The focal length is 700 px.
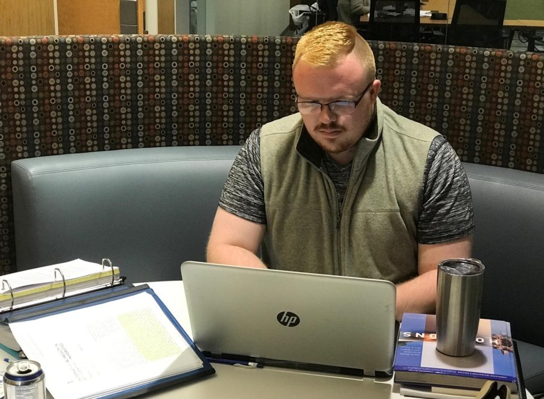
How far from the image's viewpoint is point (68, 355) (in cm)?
125

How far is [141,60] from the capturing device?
2.50 m

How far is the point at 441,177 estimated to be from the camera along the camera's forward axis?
5.54 feet

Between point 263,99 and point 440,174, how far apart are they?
107cm

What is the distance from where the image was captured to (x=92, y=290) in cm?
151

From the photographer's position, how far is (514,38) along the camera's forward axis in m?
2.46

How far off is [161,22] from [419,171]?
2433 mm

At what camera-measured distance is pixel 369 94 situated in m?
1.68

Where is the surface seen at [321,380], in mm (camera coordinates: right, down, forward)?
(88, 320, 1229)

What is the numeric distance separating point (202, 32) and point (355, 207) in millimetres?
1441

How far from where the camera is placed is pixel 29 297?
4.73 feet

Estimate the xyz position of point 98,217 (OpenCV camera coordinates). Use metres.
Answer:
(-0.57, 0.06, 2.29)

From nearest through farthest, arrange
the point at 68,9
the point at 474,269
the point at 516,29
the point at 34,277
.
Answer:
the point at 474,269, the point at 34,277, the point at 516,29, the point at 68,9

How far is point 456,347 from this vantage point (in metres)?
1.15

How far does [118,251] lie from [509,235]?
49.6 inches

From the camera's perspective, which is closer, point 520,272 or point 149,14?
point 520,272

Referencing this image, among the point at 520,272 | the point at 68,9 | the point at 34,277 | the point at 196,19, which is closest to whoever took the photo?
the point at 34,277

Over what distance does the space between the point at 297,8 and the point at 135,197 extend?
43.8 inches

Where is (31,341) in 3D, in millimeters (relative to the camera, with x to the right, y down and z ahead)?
(-446, 263, 1289)

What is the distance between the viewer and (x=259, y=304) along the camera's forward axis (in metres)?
1.18

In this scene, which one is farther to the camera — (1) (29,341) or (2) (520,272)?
(2) (520,272)

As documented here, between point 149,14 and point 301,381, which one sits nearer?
point 301,381

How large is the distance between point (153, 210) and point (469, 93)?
116 centimetres
